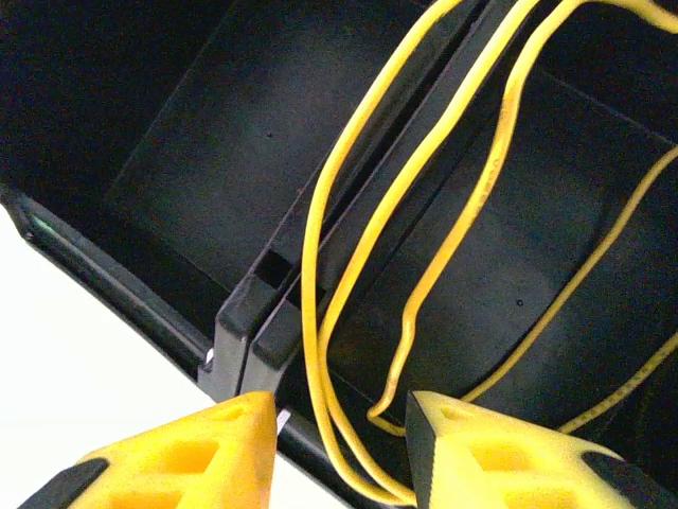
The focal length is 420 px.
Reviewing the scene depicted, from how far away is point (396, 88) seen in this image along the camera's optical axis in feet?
0.30

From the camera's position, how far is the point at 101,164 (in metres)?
0.17

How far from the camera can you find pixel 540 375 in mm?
153

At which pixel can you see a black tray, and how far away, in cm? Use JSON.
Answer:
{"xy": [200, 148], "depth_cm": 18.2}

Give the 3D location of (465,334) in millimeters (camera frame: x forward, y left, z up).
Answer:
(159, -50, -30)

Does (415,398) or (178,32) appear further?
(178,32)

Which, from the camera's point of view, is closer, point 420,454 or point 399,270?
point 420,454

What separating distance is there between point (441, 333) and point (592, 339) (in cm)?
5.4

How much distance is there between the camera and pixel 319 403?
0.309 ft

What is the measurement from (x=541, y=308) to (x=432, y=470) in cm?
10.6

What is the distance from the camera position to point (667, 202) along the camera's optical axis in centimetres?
15.1

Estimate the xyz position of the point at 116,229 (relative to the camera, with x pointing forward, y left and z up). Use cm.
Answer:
(17.5, 9.2, 1.1)

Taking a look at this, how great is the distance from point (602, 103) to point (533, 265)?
0.07 metres

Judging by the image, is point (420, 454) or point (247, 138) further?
point (247, 138)

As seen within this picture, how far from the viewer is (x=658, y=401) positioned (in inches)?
5.49

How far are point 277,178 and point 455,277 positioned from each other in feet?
0.27

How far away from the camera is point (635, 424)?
140 mm

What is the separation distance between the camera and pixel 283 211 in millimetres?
175
